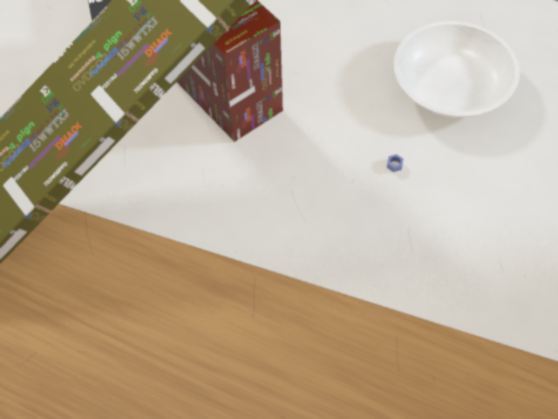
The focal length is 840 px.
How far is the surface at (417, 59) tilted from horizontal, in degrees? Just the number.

36

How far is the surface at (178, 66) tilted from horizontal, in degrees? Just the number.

90

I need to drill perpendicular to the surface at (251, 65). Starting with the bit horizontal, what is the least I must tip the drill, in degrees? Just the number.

0

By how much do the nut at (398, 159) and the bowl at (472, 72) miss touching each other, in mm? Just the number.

35

